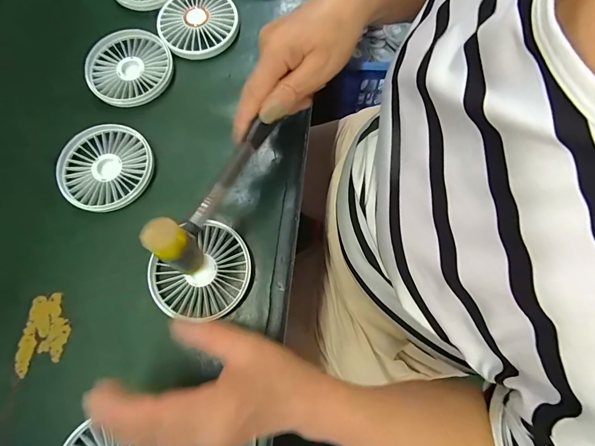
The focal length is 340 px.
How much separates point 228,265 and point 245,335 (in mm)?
77

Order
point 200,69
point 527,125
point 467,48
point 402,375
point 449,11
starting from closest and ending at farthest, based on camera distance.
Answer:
point 527,125 → point 467,48 → point 449,11 → point 200,69 → point 402,375

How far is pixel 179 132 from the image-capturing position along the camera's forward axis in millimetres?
341

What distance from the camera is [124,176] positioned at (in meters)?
0.329

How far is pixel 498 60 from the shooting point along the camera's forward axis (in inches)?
6.99

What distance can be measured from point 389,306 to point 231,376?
0.658ft

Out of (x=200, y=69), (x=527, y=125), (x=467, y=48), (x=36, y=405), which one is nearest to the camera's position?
(x=527, y=125)

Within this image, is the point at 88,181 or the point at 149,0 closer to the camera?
the point at 88,181

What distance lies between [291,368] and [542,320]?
0.159 metres

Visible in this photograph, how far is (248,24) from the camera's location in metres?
0.384

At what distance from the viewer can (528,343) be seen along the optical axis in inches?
7.34

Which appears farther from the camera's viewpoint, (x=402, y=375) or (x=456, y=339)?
(x=402, y=375)

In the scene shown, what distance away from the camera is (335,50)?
0.257 metres

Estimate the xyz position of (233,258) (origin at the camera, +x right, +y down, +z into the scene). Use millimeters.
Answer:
(-58, 32, 309)

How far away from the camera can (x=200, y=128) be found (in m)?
0.343

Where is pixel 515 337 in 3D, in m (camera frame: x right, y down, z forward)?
(0.124, 0.065, 0.193)

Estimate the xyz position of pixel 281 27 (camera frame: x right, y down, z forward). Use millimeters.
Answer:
(-12, -147, 256)

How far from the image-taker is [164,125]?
1.124ft

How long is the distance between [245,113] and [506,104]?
180 mm

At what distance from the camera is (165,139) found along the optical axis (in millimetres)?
338

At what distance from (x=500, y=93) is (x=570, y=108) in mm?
35

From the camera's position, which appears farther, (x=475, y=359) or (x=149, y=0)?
(x=149, y=0)

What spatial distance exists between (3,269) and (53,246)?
0.048 m
